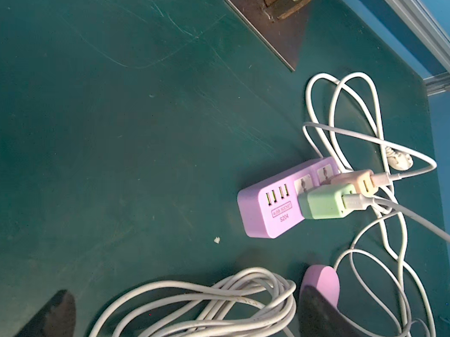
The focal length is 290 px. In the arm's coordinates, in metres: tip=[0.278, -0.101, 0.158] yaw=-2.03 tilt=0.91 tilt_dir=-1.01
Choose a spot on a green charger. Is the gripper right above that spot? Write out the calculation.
Green charger: at (325, 202)
Spot straight below the gripper: (77, 250)
Gap right in the picture ≈ 0.222 m
Gap up in the picture ≈ 0.034 m
Picture right, in the arm's axes = (cos(yaw), sin(yaw)) = (cos(-2.03), sin(-2.03)) = (-0.443, -0.896)
Picture up, in the arm's axes = (-sin(yaw), cos(yaw)) = (0.896, -0.443)
Move = gap right · picture right + gap up · picture up = 0.222 · (-0.443, -0.896) + 0.034 · (0.896, -0.443) = (-0.068, -0.214) m
New position = tip + move = (0.278, -0.101) + (-0.068, -0.214) = (0.210, -0.315) m
Length of the move = √((-0.068)² + (-0.214)²) = 0.225 m
Lined up (within 0.02 m)? 0.225 ≥ 0.02, so no
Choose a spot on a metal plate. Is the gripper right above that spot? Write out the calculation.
Metal plate: at (265, 29)
Spot straight below the gripper: (77, 250)
Gap right in the picture ≈ 0.215 m
Gap up in the picture ≈ 0.246 m
Picture right, in the arm's axes = (cos(yaw), sin(yaw)) = (cos(-2.03), sin(-2.03)) = (-0.443, -0.896)
Picture up, in the arm's axes = (-sin(yaw), cos(yaw)) = (0.896, -0.443)
Move = gap right · picture right + gap up · picture up = 0.215 · (-0.443, -0.896) + 0.246 · (0.896, -0.443) = (0.125, -0.302) m
New position = tip + move = (0.278, -0.101) + (0.125, -0.302) = (0.403, -0.403) m
Length of the move = √(0.125² + (-0.302)²) = 0.327 m
Lined up (within 0.02 m)? 0.327 ≥ 0.02, so no
